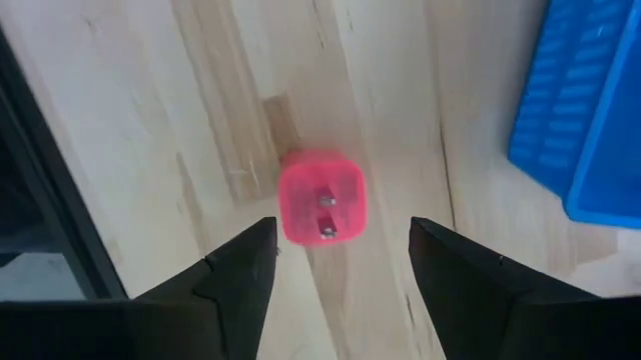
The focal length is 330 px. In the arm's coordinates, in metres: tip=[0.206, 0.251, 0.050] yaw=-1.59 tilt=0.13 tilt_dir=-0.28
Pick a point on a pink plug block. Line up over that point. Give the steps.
Pink plug block: at (322, 186)
Going straight down, the gripper lands at: (342, 204)
Error right in the picture: about -0.008 m
Error up in the picture: about 0.008 m
Picture right, in the arm's axes = (cos(yaw), sin(yaw)) = (cos(-1.59), sin(-1.59)) = (-0.019, -1.000)
Picture up, in the arm's axes = (-sin(yaw), cos(yaw)) = (1.000, -0.019)
Move = error right * picture right + error up * picture up = -0.008 * (-0.019, -1.000) + 0.008 * (1.000, -0.019) = (0.008, 0.008) m
New position = tip + move = (0.206, 0.251) + (0.008, 0.008) = (0.214, 0.259) m
Length of the move = sqrt(0.008^2 + 0.008^2) = 0.011 m
Lined up before moving (within 0.02 m)? 0.011 < 0.02, so yes
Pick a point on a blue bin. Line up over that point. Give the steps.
Blue bin: at (575, 141)
Going straight down, the gripper lands at: (342, 204)
Error right in the picture: about 0.086 m
Error up in the picture: about 0.028 m
Picture right, in the arm's axes = (cos(yaw), sin(yaw)) = (cos(-1.59), sin(-1.59)) = (-0.019, -1.000)
Picture up, in the arm's axes = (-sin(yaw), cos(yaw)) = (1.000, -0.019)
Move = error right * picture right + error up * picture up = 0.086 * (-0.019, -1.000) + 0.028 * (1.000, -0.019) = (0.026, -0.087) m
New position = tip + move = (0.206, 0.251) + (0.026, -0.087) = (0.232, 0.164) m
Length of the move = sqrt(0.026^2 + (-0.087)^2) = 0.091 m
Lined up before moving (within 0.02 m)? 0.091 >= 0.02, so no
